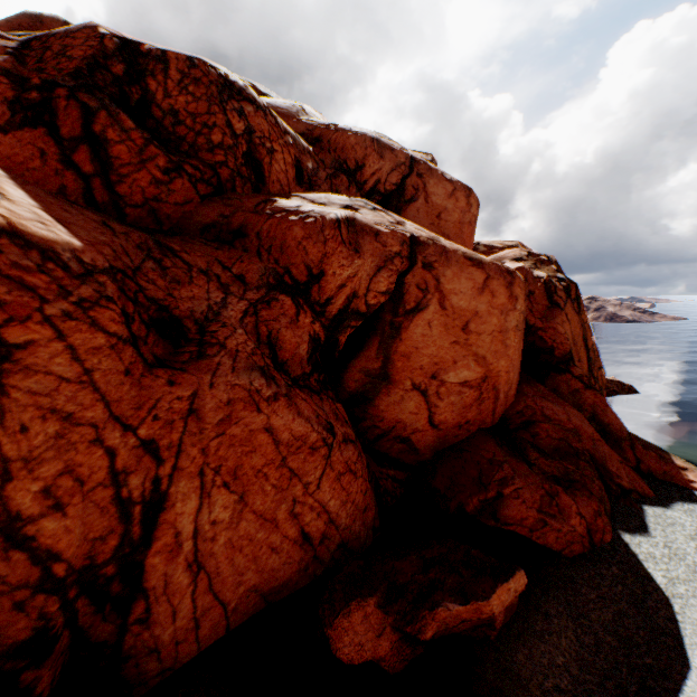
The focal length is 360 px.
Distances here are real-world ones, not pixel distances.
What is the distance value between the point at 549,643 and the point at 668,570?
22.9ft

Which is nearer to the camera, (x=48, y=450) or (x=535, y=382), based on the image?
(x=48, y=450)

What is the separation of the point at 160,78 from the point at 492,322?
18513 mm

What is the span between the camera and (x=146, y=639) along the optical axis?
853cm

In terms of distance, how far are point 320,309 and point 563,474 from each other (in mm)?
13027

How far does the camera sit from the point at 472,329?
59.1ft

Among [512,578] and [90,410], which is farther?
[512,578]

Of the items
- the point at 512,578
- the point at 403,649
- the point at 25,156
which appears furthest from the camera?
the point at 25,156

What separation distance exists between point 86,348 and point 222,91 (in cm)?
1418

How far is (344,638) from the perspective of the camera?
8521 mm

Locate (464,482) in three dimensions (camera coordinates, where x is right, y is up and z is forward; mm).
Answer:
(5055, -5826, 15518)

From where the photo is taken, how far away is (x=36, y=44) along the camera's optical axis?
13794 mm

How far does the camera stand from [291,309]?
45.1ft

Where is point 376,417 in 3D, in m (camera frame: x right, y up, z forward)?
(1.33, -3.29, 17.00)

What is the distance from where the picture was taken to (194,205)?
15.0 m

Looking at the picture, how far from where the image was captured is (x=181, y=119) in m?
15.2

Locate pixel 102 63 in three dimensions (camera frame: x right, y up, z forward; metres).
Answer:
(-9.34, 10.83, 13.65)

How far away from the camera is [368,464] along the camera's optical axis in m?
14.3

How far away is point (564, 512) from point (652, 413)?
29.4 meters

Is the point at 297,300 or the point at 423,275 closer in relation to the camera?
the point at 297,300

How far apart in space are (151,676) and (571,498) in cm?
1559

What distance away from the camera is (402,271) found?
16.6 meters

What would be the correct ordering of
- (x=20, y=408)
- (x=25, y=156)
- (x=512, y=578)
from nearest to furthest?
(x=20, y=408) < (x=512, y=578) < (x=25, y=156)
